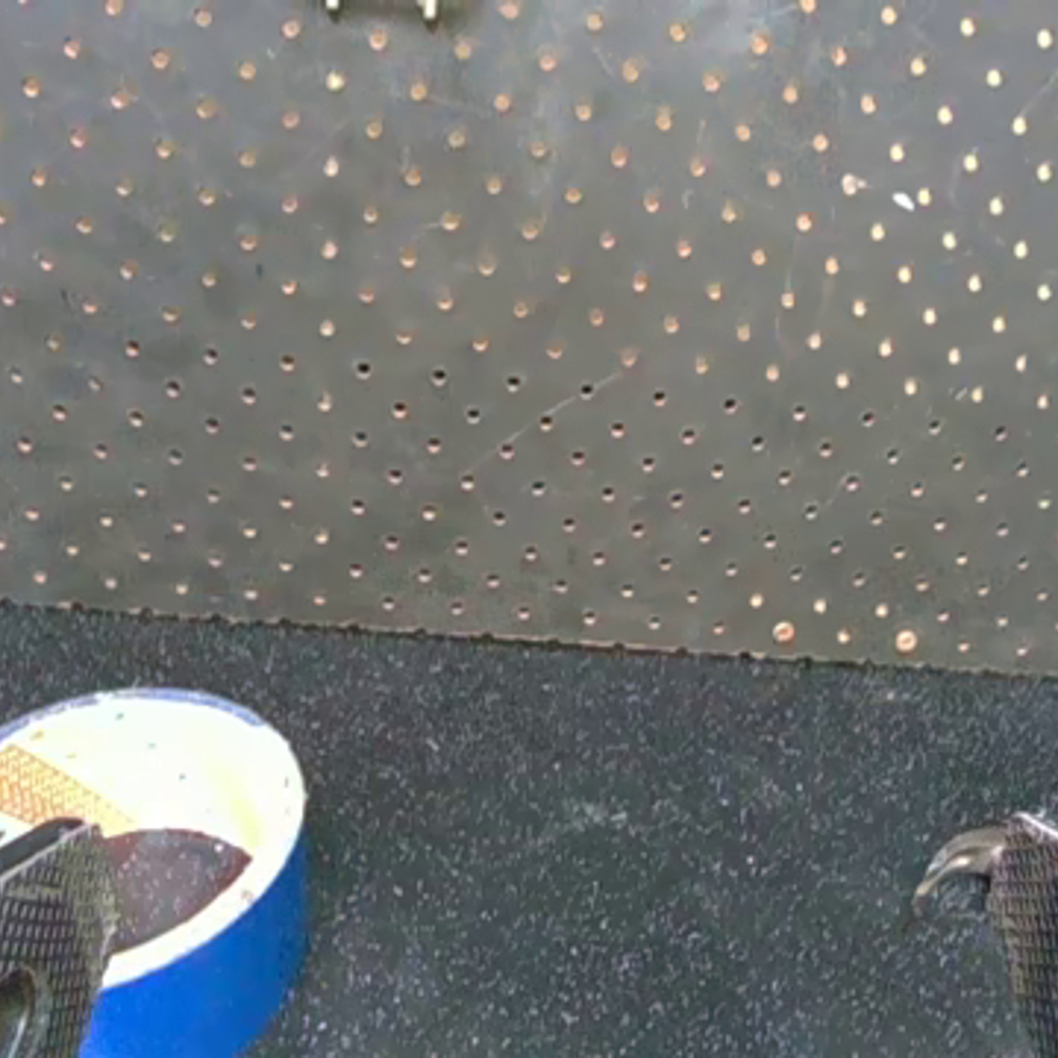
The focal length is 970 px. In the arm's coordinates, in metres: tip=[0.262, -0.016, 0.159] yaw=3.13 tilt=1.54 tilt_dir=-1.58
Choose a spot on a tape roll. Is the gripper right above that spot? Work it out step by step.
Tape roll: at (166, 765)
Spot straight below the gripper: below the image
Error right in the image ≈ -0.093 m
Error up in the image ≈ 0.119 m
Image right, in the arm's axes = (cos(yaw), sin(yaw)) = (cos(3.13), sin(3.13)) = (-1.000, 0.012)
Image up, in the arm's axes = (-sin(yaw), cos(yaw)) = (-0.012, -1.000)
Move = error right × image right + error up × image up = -0.093 × (-1.000, 0.012) + 0.119 × (-0.012, -1.000) = (0.092, -0.120) m
Target = tip + move = (0.262, -0.016) + (0.092, -0.120) = (0.354, -0.136) m
Length of the move = √(0.092² + (-0.120)²) = 0.151 m
Lined up (within 0.02 m)? 0.151 ≥ 0.02, so no
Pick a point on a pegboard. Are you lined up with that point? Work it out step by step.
Pegboard: at (812, 327)
Spot straight below the gripper: below the image
Error right in the image ≈ 0.082 m
Error up in the image ≈ 0.243 m
Image right, in the arm's axes = (cos(yaw), sin(yaw)) = (cos(3.13), sin(3.13)) = (-1.000, 0.012)
Image up, in the arm's axes = (-sin(yaw), cos(yaw)) = (-0.012, -1.000)
Move = error right × image right + error up × image up = 0.082 × (-1.000, 0.012) + 0.243 × (-0.012, -1.000) = (-0.085, -0.242) m
Target = tip + move = (0.262, -0.016) + (-0.085, -0.242) = (0.177, -0.258) m
Length of the move = √((-0.085)² + (-0.242)²) = 0.256 m
Lined up (within 0.02 m)? 0.256 ≥ 0.02, so no
